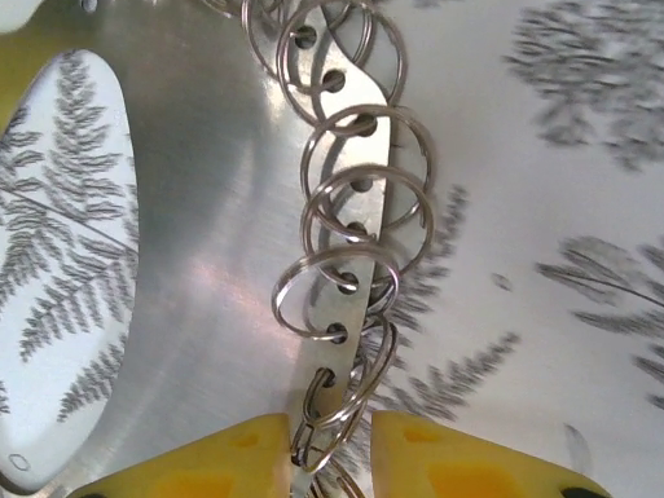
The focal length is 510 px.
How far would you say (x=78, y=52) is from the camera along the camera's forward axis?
0.352 feet

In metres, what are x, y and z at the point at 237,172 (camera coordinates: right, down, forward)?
(-0.019, -0.015, 0.100)

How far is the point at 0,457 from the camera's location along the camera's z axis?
135 mm

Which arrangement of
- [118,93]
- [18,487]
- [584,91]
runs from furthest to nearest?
[18,487] > [118,93] > [584,91]

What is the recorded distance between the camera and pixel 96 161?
0.11m

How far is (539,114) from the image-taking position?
0.08 meters

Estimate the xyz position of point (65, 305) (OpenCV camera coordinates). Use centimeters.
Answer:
(-6.4, 1.4, 12.0)

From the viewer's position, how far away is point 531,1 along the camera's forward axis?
82mm

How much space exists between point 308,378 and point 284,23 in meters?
0.07

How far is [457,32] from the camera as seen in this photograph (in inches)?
3.37

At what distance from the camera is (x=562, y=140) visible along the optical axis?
3.29 inches

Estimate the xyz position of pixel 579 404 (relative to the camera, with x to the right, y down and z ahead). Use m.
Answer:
(0.044, 0.028, 0.090)

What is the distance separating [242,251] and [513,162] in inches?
2.12

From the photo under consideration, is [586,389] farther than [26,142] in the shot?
No

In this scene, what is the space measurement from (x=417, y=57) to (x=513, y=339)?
5.3 cm

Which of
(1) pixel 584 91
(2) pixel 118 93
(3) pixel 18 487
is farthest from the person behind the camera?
(3) pixel 18 487

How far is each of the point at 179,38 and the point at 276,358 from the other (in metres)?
0.07

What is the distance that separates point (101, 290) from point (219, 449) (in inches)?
2.29

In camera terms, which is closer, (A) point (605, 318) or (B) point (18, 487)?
(A) point (605, 318)

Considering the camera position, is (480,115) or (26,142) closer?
(480,115)

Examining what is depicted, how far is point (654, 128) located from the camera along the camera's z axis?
0.08 metres

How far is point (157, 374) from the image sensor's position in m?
0.11

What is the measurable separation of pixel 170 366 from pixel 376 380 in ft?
0.15
